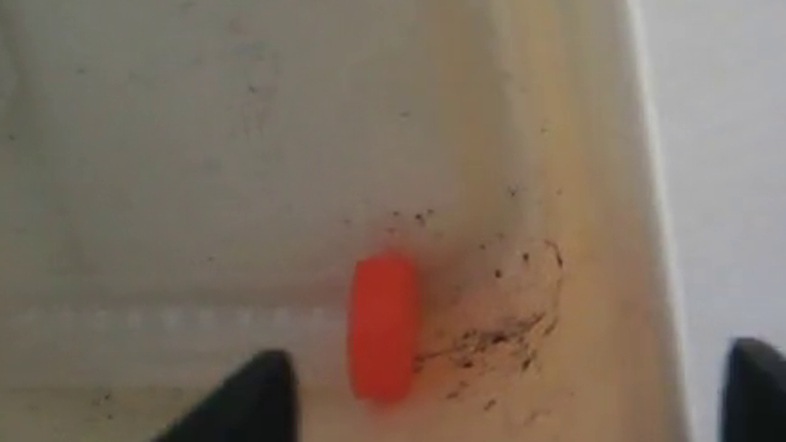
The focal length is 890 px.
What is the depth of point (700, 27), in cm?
20.7
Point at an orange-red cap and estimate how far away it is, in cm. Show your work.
Pixel: (384, 325)
Opposite edges: (374, 400), (391, 252)
Apparent size = sqrt((391 - 374)^2 + (400 - 252)^2) = 149 px
Physical size ≈ 3.9 cm
Distance = focal length * physical size / apparent size = 890 * 3.9 / 149 = 23.3 cm
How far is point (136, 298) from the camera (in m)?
0.230
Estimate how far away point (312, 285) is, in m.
0.228
